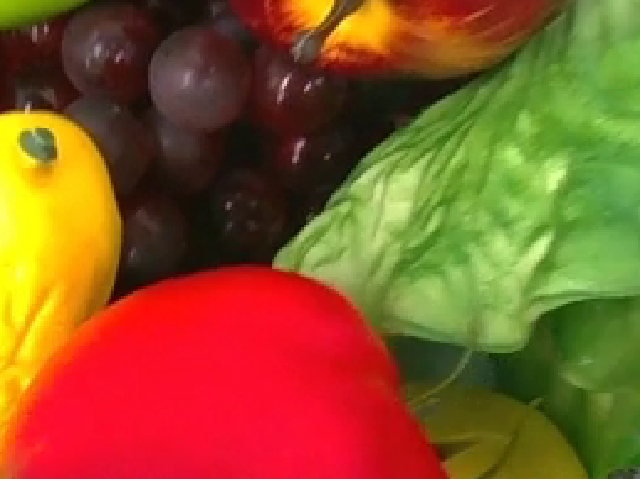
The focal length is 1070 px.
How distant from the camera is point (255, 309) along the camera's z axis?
15.3cm

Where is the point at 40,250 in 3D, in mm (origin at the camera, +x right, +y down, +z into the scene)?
(-46, 2, 178)

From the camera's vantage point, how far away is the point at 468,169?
7.05 inches

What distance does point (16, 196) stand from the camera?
17.7cm

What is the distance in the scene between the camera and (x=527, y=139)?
176mm

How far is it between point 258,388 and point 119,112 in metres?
0.10

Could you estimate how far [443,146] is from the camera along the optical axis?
19.4cm

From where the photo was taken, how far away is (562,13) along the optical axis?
0.635ft

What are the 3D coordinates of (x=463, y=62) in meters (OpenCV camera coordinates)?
(0.024, -0.030, 0.188)

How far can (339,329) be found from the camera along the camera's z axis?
0.509 feet

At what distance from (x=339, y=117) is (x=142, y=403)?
106 mm

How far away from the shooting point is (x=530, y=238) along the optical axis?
0.522 feet

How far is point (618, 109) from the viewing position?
171 millimetres

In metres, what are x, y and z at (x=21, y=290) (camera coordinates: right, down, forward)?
(-0.050, 0.009, 0.178)
